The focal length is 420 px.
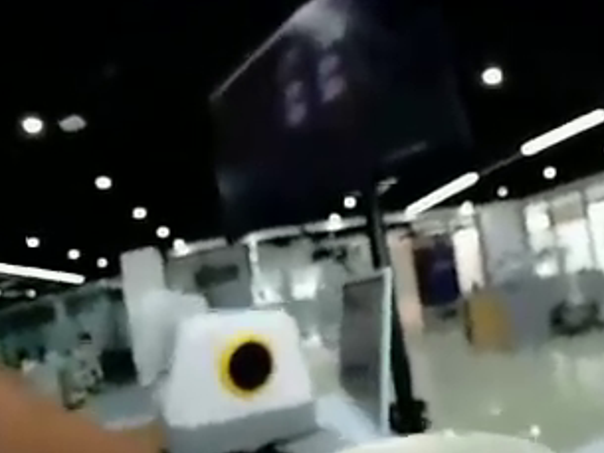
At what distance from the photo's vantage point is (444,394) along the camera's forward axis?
12.311 feet

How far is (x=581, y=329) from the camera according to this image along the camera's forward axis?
4.701 m

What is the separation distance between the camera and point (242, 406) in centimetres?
17.0

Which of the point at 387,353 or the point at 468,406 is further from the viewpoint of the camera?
the point at 468,406

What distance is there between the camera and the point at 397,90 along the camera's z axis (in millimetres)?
523

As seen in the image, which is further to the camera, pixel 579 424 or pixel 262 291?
pixel 262 291

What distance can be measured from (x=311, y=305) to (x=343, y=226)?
132.5cm

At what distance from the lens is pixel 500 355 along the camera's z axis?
4.656m

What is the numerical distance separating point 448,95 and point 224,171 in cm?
55.7

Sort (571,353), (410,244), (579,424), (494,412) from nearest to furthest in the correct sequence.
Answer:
1. (579,424)
2. (494,412)
3. (571,353)
4. (410,244)

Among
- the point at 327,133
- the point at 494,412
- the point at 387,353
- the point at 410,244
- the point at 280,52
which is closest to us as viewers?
the point at 387,353

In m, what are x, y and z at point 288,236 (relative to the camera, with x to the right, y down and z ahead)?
(-0.220, 0.151, 6.707)

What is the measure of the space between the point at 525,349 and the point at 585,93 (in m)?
3.253

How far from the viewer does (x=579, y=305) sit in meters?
4.765

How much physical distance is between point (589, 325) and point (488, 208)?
226.6cm

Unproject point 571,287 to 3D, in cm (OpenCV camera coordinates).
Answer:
(365.1, 74.0, 486.1)

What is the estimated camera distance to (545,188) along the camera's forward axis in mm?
5173

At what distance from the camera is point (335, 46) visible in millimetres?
610

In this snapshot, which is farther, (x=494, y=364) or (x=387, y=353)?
(x=494, y=364)

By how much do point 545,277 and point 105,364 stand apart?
7239mm

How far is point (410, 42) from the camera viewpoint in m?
0.502

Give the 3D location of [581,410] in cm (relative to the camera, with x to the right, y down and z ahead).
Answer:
(209.5, 137.4, 245.7)

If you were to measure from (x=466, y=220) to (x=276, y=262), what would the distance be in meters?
2.989
